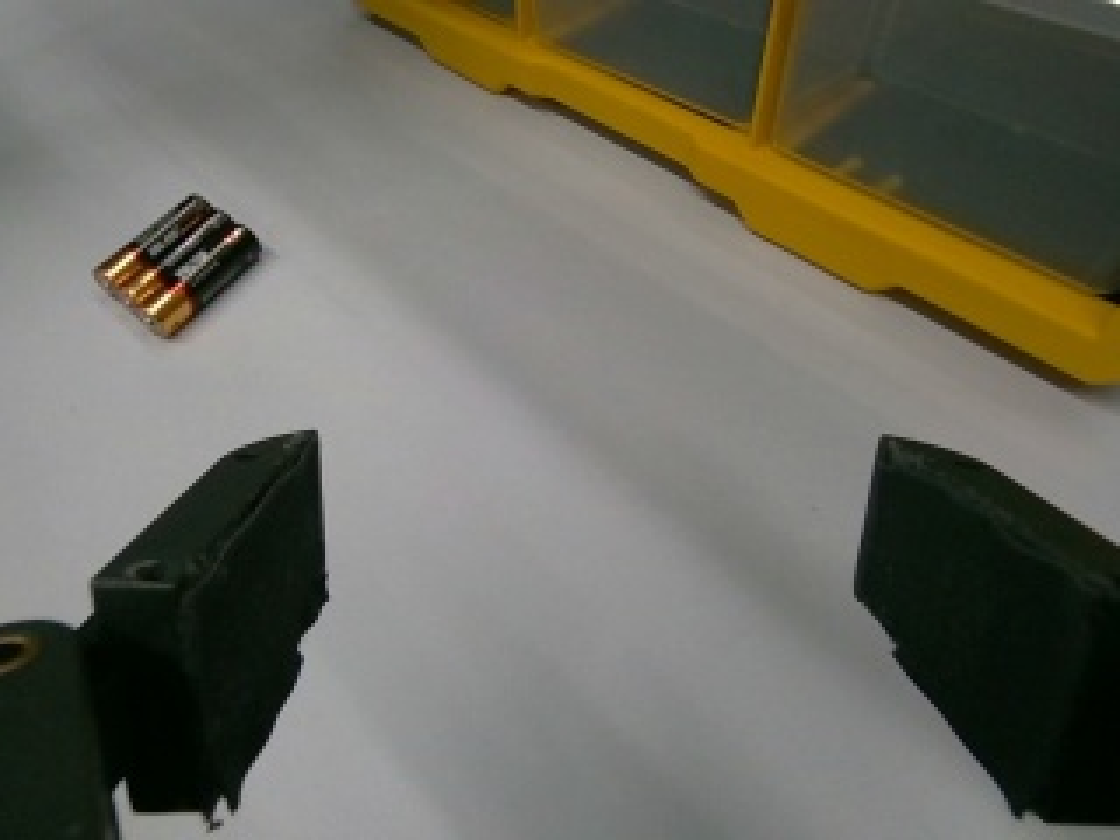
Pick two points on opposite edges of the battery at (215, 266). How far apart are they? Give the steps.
Real size ≈ 4.9 cm
Edge pixels: (147, 324), (254, 234)
Apparent size = √((254 - 147)² + (324 - 234)²) = 140 px
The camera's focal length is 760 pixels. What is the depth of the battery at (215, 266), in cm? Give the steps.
Distance from the camera = focal length · real size / apparent size = 760 · 4.9 / 140 = 26.6 cm
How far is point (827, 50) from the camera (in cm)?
22.8
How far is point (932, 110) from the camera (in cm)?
21.5
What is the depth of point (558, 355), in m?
0.243
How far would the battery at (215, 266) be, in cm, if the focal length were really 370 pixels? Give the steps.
Distance from the camera = focal length · real size / apparent size = 370 · 4.9 / 140 = 13.0 cm
